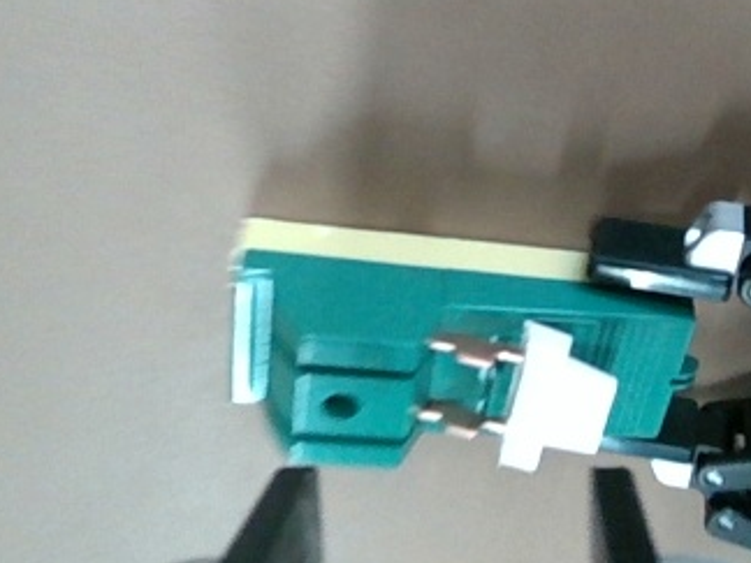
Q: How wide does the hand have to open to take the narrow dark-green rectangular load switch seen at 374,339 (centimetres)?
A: Roughly 5 centimetres.
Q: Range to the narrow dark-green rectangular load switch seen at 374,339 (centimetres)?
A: 21 centimetres or so.
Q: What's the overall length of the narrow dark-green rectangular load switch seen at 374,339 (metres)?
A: It's about 0.12 metres long.
